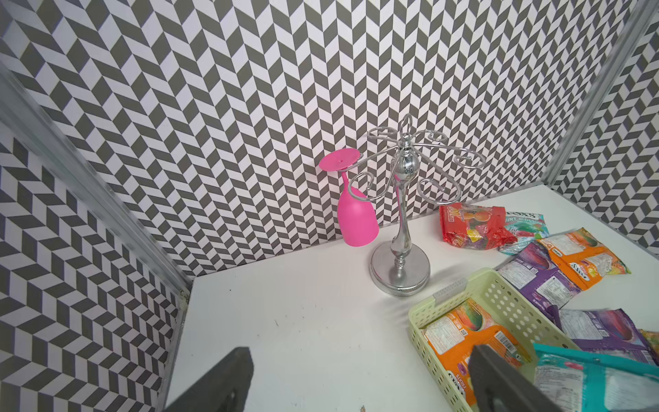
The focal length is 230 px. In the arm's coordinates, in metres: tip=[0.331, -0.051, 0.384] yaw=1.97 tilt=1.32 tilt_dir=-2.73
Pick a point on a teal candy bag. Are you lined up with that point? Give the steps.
Teal candy bag: at (589, 382)
Going straight down, the gripper lands: below the image
Offset right in the image ≈ 0.317 m
Offset up in the image ≈ 0.064 m
Image right, in the arm's axes = (cos(yaw), sin(yaw)) = (cos(1.97), sin(1.97)) = (-0.389, 0.921)
Image up, in the arm's axes = (-sin(yaw), cos(yaw)) = (-0.921, -0.389)
Move = offset right × image right + offset up × image up = 0.317 × (-0.389, 0.921) + 0.064 × (-0.921, -0.389) = (-0.182, 0.267) m
Target = tip + move = (0.331, -0.051) + (-0.182, 0.267) = (0.149, 0.216) m
Distance to move = √((-0.182)² + 0.267²) = 0.323 m
Lined up (within 0.02 m)? 0.323 ≥ 0.02, so no
